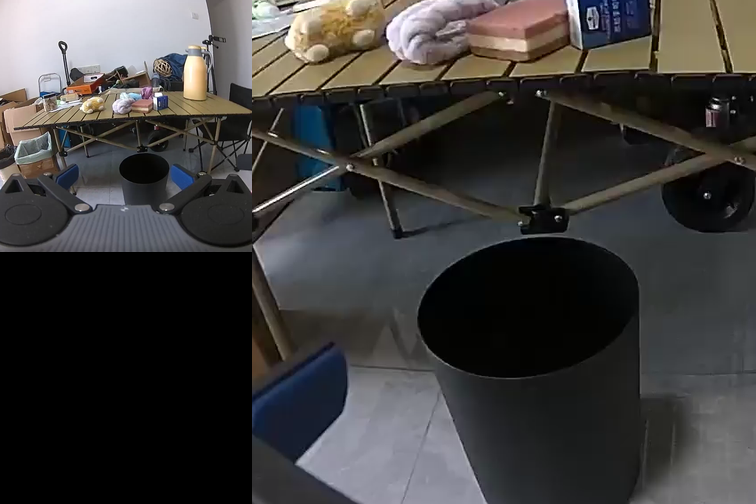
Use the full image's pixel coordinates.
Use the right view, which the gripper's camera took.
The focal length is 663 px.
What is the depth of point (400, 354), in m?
0.972
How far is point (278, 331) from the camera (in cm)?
85.8
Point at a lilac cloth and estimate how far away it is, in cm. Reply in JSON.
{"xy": [438, 27], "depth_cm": 56.0}
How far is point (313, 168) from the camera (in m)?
1.447
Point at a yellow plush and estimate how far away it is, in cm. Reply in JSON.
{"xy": [336, 25], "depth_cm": 63.0}
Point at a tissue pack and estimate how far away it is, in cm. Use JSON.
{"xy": [608, 10], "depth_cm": 55.9}
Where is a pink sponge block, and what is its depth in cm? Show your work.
Location: (518, 27)
Edges: (471, 45), (567, 19)
Span in the image = √((567 − 471)² + (45 − 19)²) = 99 px
Physical span ≈ 8.7 cm
Depth = focal length × physical span / span in the image = 663 × 8.7 / 99 = 58.3 cm
